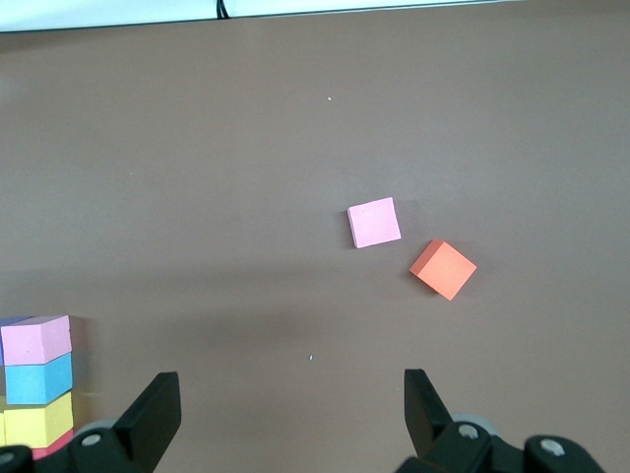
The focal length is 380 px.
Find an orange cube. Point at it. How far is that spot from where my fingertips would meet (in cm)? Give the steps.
Where the fingertips would meet: pixel (292, 376), depth ≈ 16.4 cm
Orange cube: pixel (443, 270), depth ≈ 53.7 cm
Forward = object depth - fingertip depth = 53.7 - 16.4 = 37.3 cm
Right of the fingertips ≈ 18.9 cm
Down from the fingertips ≈ -1.4 cm
Distance = sqrt(forward^2 + right^2 + down^2) = sqrt(37.3^2 + 18.9^2 + (-1.4)^2) = 41.8 cm
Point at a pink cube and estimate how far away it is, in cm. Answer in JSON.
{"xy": [375, 223], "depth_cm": 54.0}
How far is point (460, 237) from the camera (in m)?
0.592
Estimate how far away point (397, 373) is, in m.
0.604
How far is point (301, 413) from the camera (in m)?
0.613
